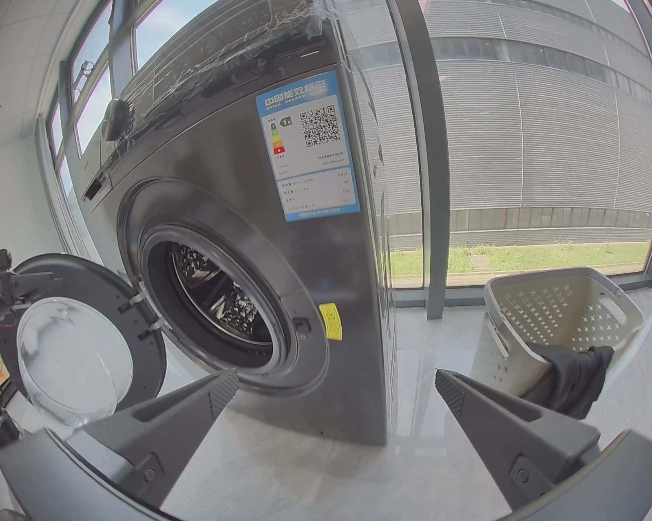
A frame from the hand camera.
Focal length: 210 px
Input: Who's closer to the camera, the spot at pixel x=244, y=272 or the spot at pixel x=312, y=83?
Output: For the spot at pixel x=244, y=272 versus the spot at pixel x=312, y=83, closer to the camera is the spot at pixel x=312, y=83.
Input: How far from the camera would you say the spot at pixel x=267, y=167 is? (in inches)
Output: From the lens, the spot at pixel x=267, y=167 is about 6.7 inches away.
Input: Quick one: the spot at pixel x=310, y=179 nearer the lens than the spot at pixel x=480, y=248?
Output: yes
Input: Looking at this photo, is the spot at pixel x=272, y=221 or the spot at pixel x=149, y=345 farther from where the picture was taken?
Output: Ranking the spot at pixel x=272, y=221 and the spot at pixel x=149, y=345 by depth, the farther comes out as the spot at pixel x=149, y=345.
